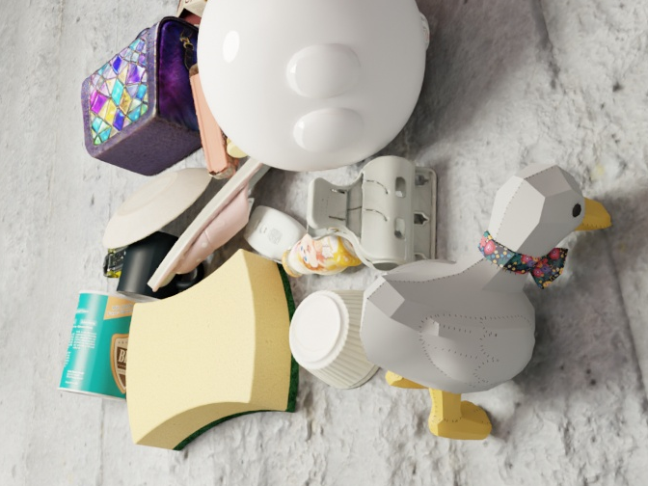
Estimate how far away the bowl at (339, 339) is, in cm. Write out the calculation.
Edge pixels: (338, 290), (338, 389)
Real size ≈ 11.1 cm
Apparent size = 389 - 290 = 99 px
Focal length ≈ 880 px
Distance = focal length * real size / apparent size = 880 * 11.1 / 99 = 98.7 cm
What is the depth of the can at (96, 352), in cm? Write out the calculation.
Edge pixels: (106, 294), (91, 394)
Real size ≈ 14.8 cm
Apparent size = sqrt((106 - 91)^2 + (394 - 294)^2) = 101 px
Distance = focal length * real size / apparent size = 880 * 14.8 / 101 = 129.0 cm
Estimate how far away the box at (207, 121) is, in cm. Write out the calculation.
Edge pixels: (189, 72), (232, 175)
Real size ≈ 16.0 cm
Apparent size = sqrt((232 - 189)^2 + (175 - 72)^2) = 112 px
Distance = focal length * real size / apparent size = 880 * 16.0 / 112 = 125.7 cm
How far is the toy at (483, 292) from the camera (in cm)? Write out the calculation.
Edge pixels: (574, 179), (429, 428)
Real size ≈ 26.5 cm
Apparent size = sqrt((574 - 429)^2 + (428 - 179)^2) = 288 px
Distance = focal length * real size / apparent size = 880 * 26.5 / 288 = 81.0 cm
